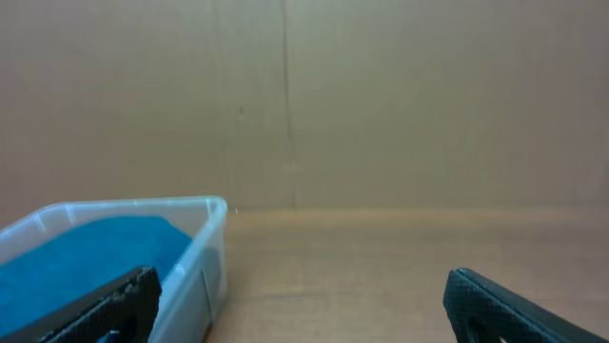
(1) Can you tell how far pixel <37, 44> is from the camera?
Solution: 0.635 m
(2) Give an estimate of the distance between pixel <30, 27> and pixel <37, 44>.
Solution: 0.032 m
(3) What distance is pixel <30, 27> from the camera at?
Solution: 0.624 m
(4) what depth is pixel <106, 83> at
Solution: 0.647 m
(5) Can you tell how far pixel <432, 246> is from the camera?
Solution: 0.510 m
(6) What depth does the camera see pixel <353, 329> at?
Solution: 0.370 m
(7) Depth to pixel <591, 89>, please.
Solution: 0.552 m
